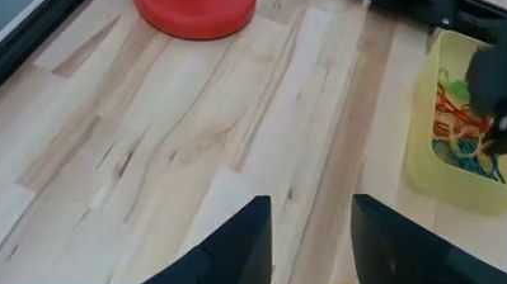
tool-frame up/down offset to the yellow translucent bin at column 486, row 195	Down by 12.9cm.
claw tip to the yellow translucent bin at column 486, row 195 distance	34.6cm.
